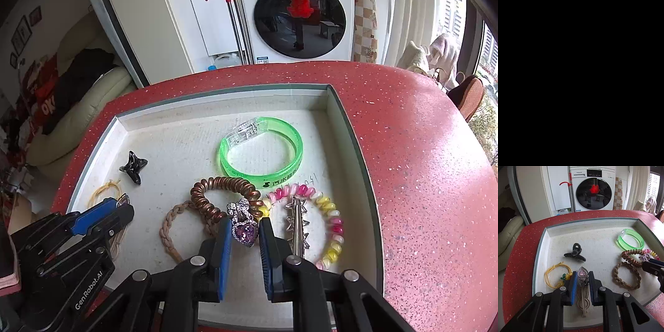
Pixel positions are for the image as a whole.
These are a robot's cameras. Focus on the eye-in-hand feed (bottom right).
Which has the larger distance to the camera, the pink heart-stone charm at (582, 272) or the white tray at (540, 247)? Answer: The more distant is the white tray.
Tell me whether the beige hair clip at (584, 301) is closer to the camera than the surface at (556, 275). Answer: yes
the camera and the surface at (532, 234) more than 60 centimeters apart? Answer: no
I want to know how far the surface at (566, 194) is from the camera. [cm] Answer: Somewhere near 85 centimeters.
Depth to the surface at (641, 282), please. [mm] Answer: I'd say 110 millimeters.
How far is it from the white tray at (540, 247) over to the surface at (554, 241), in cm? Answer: About 5 centimeters, straight-line.
